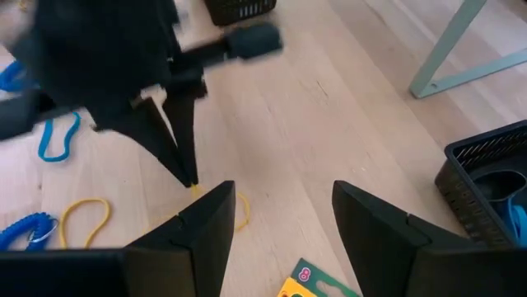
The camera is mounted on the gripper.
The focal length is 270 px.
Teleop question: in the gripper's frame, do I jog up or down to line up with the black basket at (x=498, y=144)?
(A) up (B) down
B
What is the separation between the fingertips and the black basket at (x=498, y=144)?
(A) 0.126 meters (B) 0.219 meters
B
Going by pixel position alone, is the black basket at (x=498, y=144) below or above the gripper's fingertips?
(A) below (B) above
B
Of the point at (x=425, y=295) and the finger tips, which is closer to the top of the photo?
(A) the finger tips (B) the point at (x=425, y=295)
A
